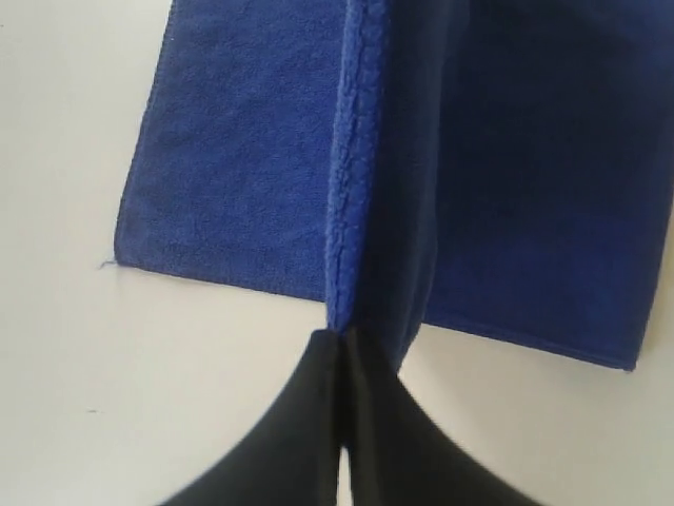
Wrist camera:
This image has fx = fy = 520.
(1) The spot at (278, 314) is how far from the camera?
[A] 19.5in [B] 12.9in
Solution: [B] 12.9in
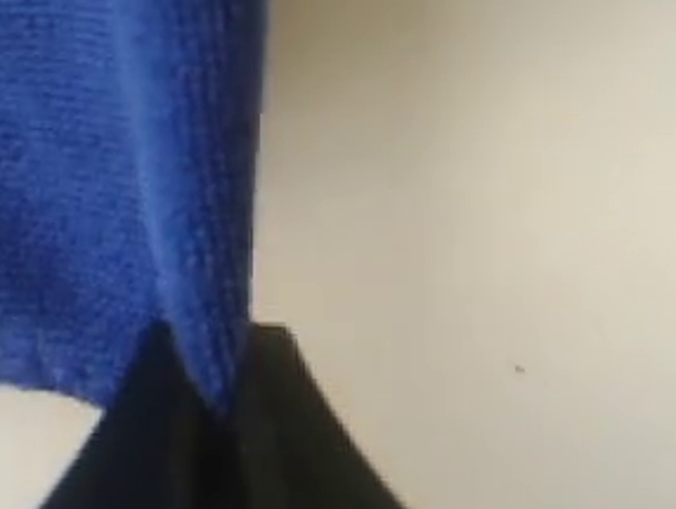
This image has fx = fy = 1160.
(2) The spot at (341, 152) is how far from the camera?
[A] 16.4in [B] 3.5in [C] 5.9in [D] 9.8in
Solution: [C] 5.9in
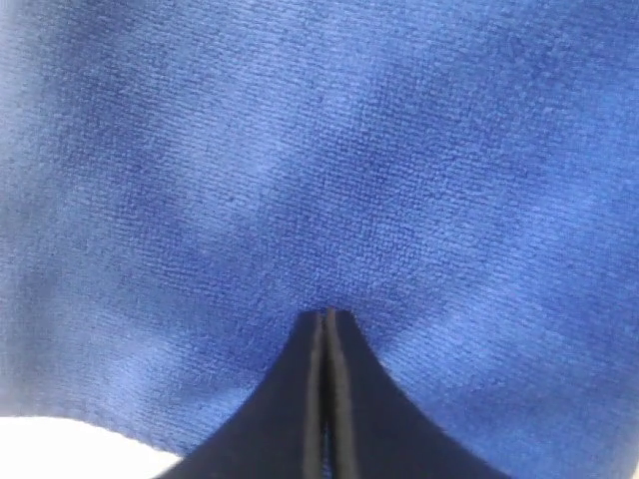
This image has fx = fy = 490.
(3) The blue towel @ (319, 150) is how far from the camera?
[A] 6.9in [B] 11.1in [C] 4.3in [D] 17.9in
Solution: [C] 4.3in
